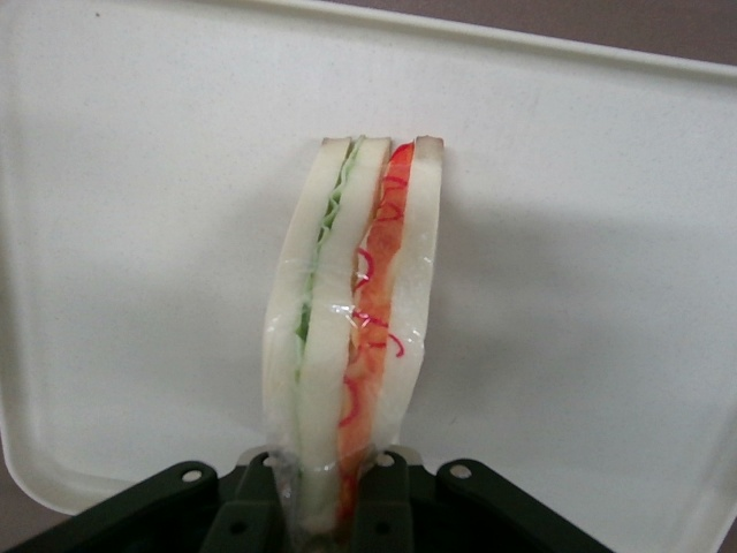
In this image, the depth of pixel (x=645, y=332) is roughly 20 cm.
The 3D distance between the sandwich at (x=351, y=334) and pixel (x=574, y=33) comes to 14 cm.
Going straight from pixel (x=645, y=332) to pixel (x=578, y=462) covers 8 cm.
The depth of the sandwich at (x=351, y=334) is 12 cm.
